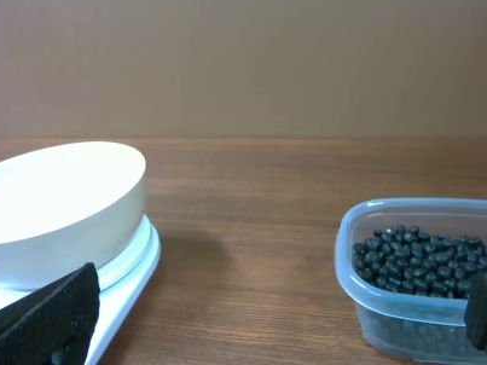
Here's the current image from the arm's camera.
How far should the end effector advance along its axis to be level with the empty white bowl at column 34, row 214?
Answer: roughly 25.2 cm
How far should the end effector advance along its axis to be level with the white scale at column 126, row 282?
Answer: roughly 18.3 cm
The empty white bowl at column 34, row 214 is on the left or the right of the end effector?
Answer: left
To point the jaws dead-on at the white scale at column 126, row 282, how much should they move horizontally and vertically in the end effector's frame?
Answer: left: 14.1 cm; down: 17.3 cm
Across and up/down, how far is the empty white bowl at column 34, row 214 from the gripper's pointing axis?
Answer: left: 25.7 cm; down: 15.2 cm
